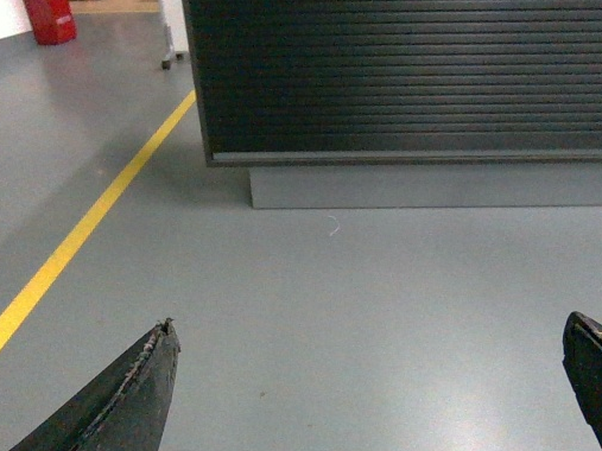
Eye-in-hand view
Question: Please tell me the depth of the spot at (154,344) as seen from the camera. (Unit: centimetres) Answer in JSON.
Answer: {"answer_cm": 9.1}

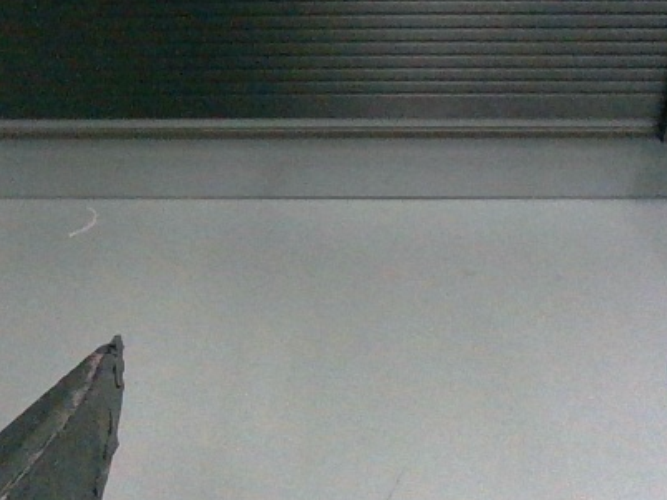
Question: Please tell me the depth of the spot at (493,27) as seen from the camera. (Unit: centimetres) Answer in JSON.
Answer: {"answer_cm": 106.3}

